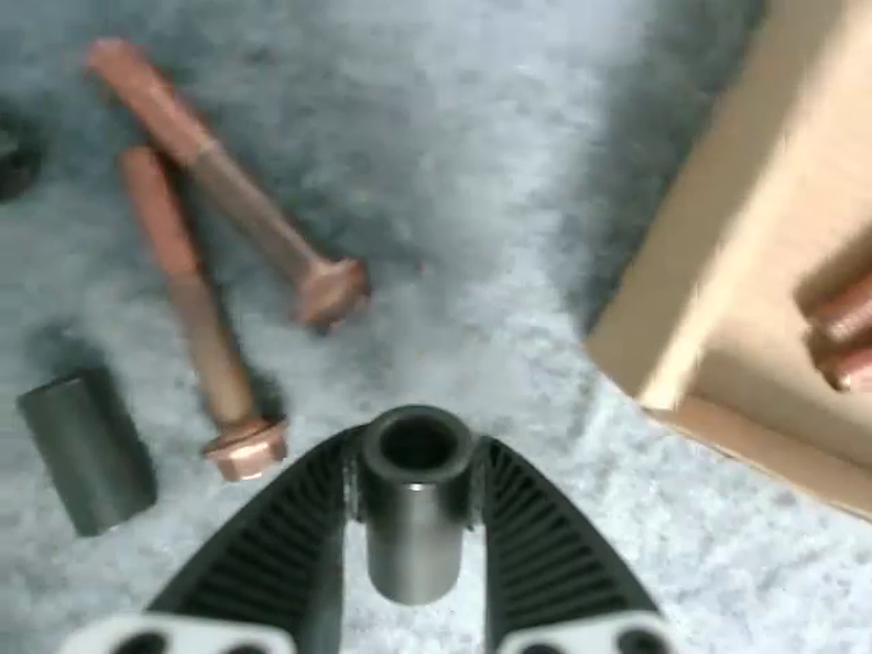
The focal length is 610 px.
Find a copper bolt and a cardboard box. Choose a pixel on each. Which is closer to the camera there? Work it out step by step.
Copper bolt: pixel (331, 286), depth ≈ 12.5 cm
Cardboard box: pixel (760, 230), depth ≈ 9.9 cm
Compare the depths: 9.9 < 12.5
Closer: cardboard box
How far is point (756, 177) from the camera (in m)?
0.10
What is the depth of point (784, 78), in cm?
10.6
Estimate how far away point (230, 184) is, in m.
0.13
